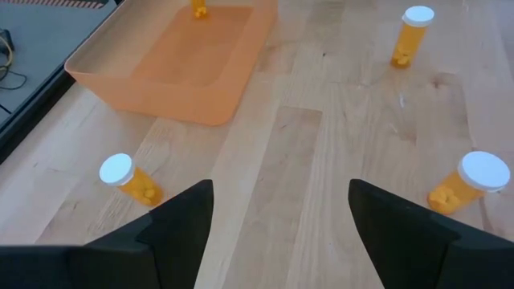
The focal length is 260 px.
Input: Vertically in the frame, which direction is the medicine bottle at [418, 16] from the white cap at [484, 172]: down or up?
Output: Up
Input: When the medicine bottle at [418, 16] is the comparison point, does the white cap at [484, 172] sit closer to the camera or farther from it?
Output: Closer
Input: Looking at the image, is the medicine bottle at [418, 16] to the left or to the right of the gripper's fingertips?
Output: Right
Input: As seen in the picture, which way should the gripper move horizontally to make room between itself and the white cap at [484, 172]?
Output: Left
